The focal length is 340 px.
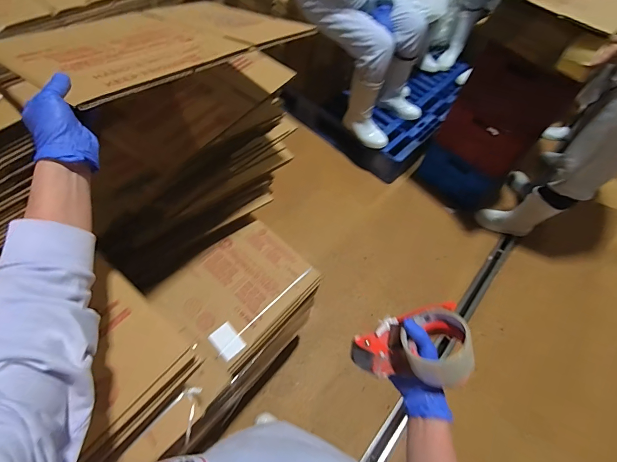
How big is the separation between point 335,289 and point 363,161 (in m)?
0.727

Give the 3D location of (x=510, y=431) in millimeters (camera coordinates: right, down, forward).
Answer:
(723, 719, 1231)

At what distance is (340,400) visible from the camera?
122.1 centimetres

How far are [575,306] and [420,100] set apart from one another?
122.8cm

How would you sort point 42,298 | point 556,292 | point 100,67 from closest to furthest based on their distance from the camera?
1. point 42,298
2. point 100,67
3. point 556,292

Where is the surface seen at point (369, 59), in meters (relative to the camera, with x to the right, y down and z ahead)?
(0.235, -0.663, 1.329)

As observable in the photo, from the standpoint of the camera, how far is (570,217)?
61.44 inches

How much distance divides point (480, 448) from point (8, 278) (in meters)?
1.473

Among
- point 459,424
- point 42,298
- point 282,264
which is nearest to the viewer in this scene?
point 42,298

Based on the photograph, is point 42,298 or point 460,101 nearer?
point 42,298

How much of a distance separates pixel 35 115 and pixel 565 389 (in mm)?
1734

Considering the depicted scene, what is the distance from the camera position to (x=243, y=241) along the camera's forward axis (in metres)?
0.892

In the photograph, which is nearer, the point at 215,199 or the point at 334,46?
the point at 215,199

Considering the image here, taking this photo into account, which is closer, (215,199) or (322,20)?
(215,199)

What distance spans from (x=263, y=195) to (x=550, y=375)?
127.7 cm

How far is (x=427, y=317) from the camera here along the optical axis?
0.478m

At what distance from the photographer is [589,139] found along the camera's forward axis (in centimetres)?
121.1

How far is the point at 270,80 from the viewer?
0.814 metres

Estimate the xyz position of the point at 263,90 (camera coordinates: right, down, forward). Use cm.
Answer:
(-10.2, -32.3, 78.9)

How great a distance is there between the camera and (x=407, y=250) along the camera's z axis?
1.592 metres

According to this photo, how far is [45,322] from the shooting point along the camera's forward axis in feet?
0.973

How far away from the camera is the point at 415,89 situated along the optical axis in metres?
1.908

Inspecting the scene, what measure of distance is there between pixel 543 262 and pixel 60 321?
1827mm
